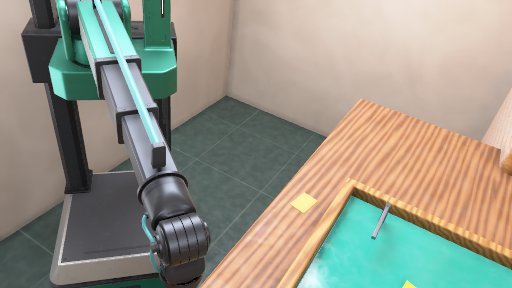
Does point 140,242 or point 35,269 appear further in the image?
point 35,269

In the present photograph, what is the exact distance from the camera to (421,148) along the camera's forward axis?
1370mm

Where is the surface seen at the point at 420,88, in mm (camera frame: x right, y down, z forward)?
(923, -311, 2183)

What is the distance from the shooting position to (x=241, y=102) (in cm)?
289.5

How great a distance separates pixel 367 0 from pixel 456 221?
1426mm

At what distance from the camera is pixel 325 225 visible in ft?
3.116

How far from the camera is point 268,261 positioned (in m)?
0.908

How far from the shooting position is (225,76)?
9.289 feet

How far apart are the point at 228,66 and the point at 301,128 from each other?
693mm

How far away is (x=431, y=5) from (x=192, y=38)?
1.312 m

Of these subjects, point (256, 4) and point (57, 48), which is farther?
point (256, 4)

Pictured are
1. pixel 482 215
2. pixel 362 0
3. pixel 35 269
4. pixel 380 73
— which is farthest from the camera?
pixel 380 73

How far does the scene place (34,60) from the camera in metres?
1.242

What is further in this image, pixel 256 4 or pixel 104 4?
pixel 256 4

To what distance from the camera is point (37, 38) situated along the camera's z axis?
120.4 centimetres

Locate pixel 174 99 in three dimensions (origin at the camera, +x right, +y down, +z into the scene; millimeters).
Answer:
(-502, -274, 2397)

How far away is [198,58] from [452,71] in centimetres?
146.1

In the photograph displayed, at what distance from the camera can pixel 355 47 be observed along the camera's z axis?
226.7 centimetres

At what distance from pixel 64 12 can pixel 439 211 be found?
1.158 metres

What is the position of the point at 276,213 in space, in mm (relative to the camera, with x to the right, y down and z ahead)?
(54, 185, 1034)

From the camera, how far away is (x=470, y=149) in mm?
1404

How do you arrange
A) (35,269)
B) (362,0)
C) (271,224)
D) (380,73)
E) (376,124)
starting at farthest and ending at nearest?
(380,73)
(362,0)
(35,269)
(376,124)
(271,224)

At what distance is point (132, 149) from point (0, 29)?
1042 mm
